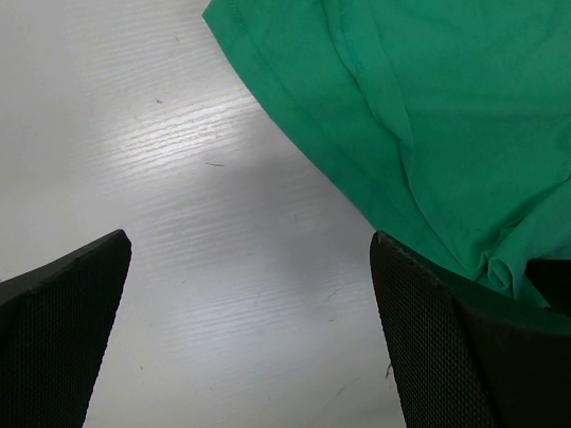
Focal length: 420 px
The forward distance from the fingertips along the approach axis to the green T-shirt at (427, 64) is 6.5 in.
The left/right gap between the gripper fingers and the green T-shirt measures 4.6 in right.
